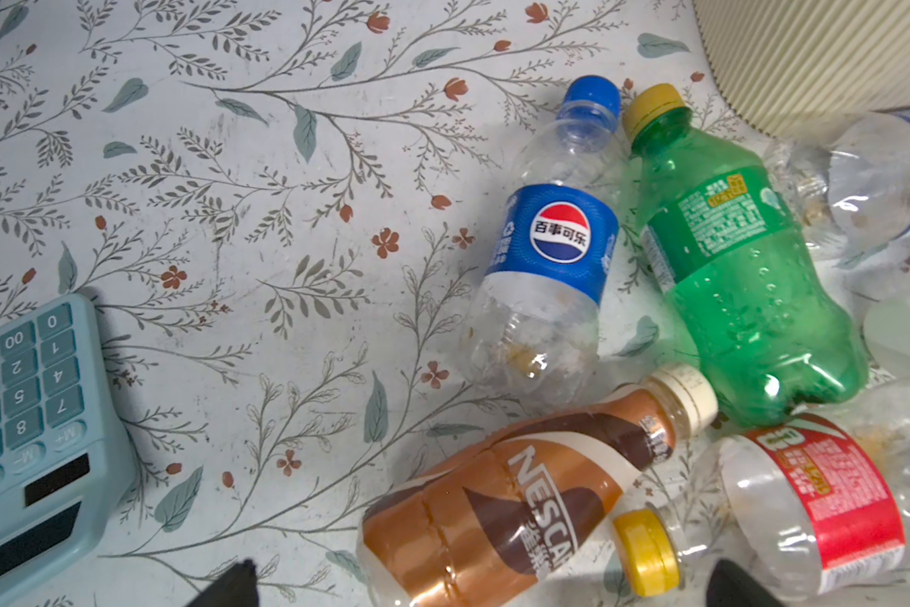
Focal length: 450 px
Query: Suppose a grasp at the current spot misses the calculator. Seen from the camera, which side of the calculator did the empty grasp land on, right or left?
Result: right
Query: If you covered the left half of this photo with your hand, would most of the calculator still be visible?
Result: no
Query: If this image is rotated 90 degrees clockwise, would the green bottle @ 782,353 end up below or above the gripper?
Result: below
Query: From the camera's angle, does the green bottle @ 782,353 head right if it's pushed away from the blue-labelled bottle @ 530,331?
Result: yes
